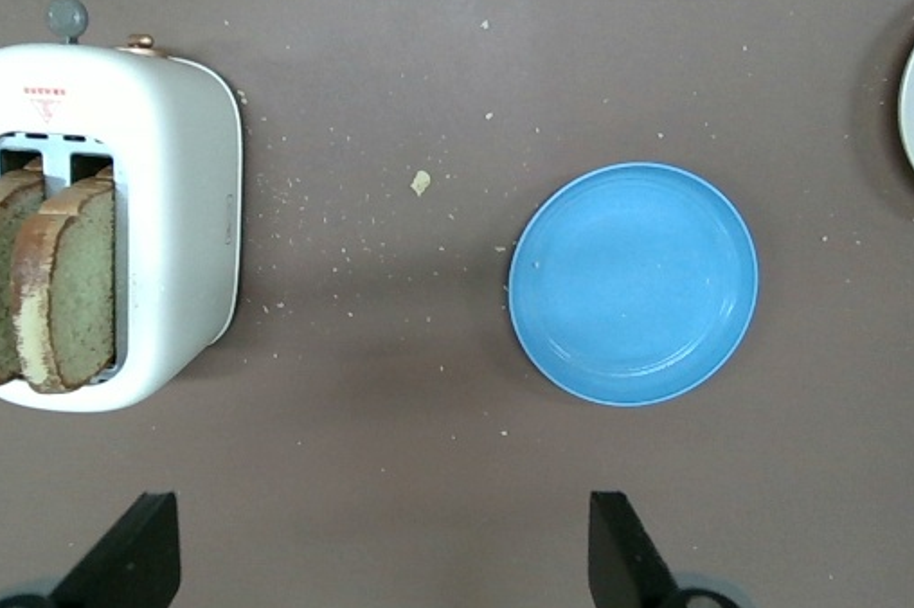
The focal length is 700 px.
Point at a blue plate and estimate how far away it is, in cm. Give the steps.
Location: (634, 283)
Opposite edges: (543, 374), (723, 195)
Span in the image = √((723 - 543)² + (374 - 195)²) = 254 px
True span ≈ 20.0 cm
Depth = focal length · true span / span in the image = 700 · 20.0 / 254 = 55.1 cm
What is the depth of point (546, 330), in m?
0.572
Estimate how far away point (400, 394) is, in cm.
59.0
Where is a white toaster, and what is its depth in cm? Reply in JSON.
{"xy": [182, 182], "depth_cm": 42.1}
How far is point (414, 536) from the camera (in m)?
0.614
